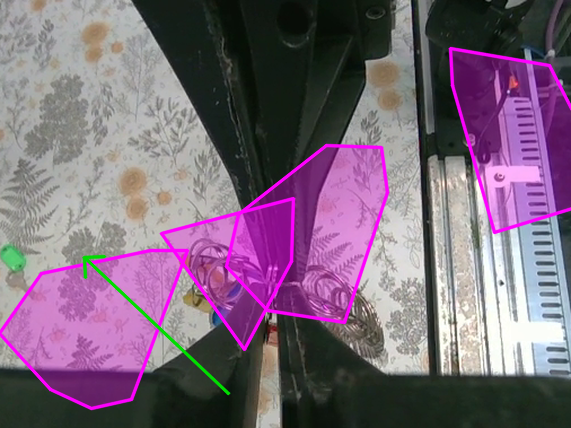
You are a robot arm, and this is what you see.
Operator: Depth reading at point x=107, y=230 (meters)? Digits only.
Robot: 0.561
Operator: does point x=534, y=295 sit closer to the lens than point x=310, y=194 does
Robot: no
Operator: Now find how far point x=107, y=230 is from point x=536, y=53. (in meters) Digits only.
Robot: 0.581
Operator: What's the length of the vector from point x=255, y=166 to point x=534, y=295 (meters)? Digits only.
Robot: 0.431
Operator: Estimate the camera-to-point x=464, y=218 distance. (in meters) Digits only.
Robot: 0.491
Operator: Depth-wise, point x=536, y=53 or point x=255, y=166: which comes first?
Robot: point x=255, y=166
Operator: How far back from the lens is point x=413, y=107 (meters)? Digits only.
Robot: 0.551
